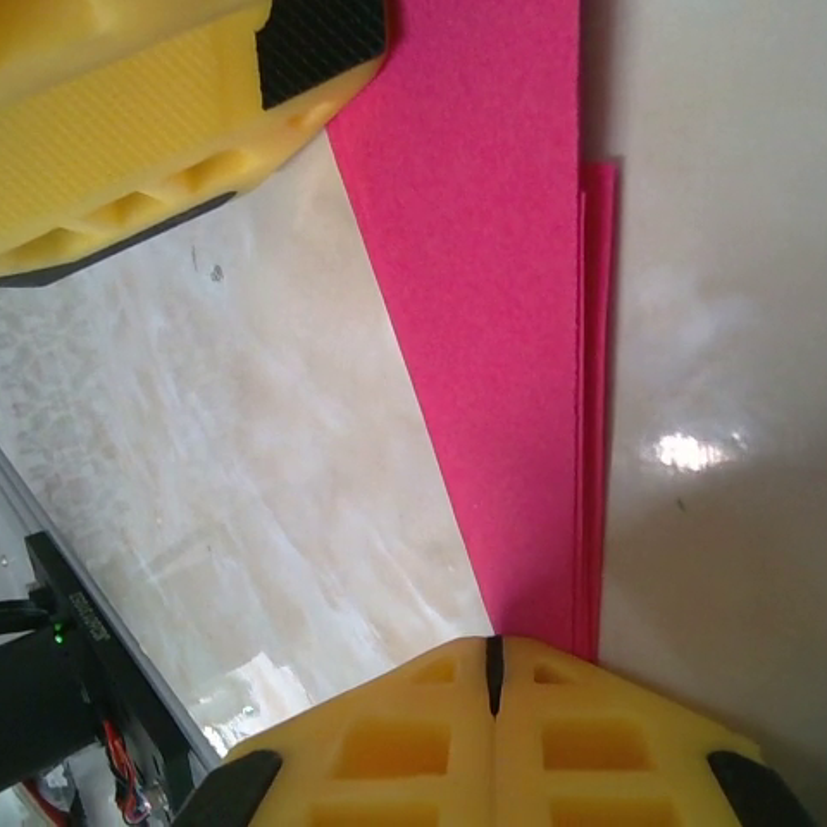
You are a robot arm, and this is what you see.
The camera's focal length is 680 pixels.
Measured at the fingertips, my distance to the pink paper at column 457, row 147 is 6.8 centimetres.
